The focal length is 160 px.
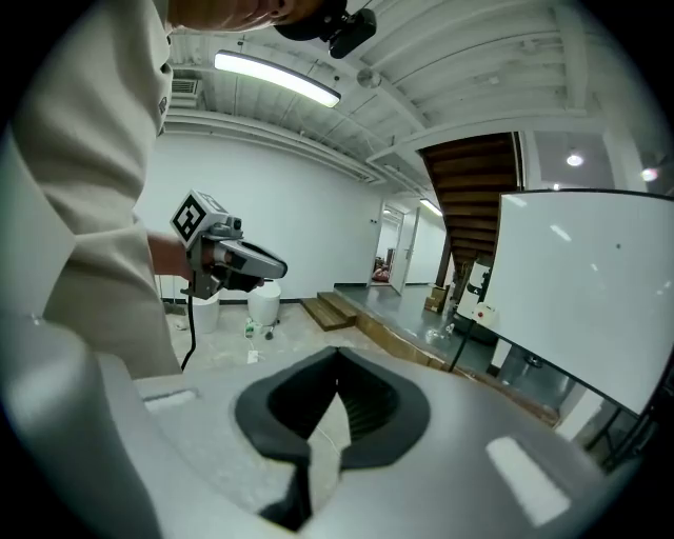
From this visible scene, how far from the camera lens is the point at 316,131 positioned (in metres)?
2.05

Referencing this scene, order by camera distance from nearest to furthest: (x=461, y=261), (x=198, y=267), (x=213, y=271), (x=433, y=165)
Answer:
(x=198, y=267) < (x=213, y=271) < (x=433, y=165) < (x=461, y=261)

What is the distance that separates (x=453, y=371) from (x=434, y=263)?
16.363ft

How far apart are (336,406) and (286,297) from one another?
2.00 meters

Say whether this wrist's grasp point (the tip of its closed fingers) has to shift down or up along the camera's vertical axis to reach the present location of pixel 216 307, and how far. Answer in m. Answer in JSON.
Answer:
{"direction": "down", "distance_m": 0.404}

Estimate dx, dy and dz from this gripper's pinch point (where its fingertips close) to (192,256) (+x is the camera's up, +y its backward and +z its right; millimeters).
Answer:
(70, -67, -193)

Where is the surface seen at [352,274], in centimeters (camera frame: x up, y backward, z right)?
(-11.7, -339.4, 31.3)

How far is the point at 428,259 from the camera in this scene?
4981mm

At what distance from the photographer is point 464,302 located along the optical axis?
1.81 m

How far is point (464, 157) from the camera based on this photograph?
5.096 feet

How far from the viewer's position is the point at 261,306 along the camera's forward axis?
5.906ft

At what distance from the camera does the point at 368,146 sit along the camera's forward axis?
2278mm

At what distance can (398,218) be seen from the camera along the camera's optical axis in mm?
4456

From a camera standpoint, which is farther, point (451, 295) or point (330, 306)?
point (451, 295)

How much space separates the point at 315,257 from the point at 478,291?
2575 millimetres

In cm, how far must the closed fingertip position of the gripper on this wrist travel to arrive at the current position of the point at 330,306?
253.7

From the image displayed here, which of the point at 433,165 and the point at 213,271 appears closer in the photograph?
the point at 213,271

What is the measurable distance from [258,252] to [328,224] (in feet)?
8.95

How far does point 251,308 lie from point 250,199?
159.0 centimetres

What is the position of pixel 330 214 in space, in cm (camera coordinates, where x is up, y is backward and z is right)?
(100.9, -283.9, -13.9)

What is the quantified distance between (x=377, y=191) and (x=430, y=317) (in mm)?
2816

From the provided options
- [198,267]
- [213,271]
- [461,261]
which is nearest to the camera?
[198,267]

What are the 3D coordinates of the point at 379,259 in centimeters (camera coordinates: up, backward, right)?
(30.2, -504.5, 136.1)

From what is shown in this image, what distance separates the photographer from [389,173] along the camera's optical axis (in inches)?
102.04

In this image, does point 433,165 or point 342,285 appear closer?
point 433,165

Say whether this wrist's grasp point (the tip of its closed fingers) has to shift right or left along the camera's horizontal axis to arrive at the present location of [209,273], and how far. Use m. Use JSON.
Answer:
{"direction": "left", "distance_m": 0.183}

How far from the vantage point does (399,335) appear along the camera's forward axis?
1668mm
